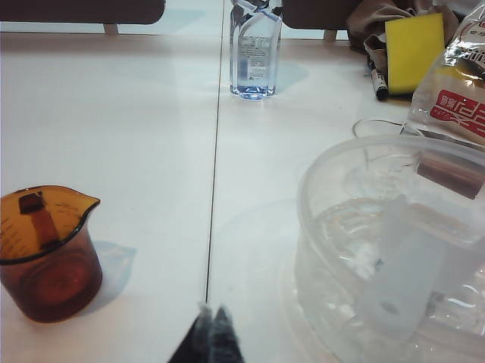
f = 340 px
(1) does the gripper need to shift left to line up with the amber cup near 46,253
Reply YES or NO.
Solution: YES.
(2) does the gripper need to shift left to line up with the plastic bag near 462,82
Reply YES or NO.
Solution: NO.
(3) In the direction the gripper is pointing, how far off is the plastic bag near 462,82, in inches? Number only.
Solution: 10.8
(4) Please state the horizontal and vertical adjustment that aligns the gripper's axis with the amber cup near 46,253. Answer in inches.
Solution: 3.5 left; 1.5 down
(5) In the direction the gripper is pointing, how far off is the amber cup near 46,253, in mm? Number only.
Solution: 61
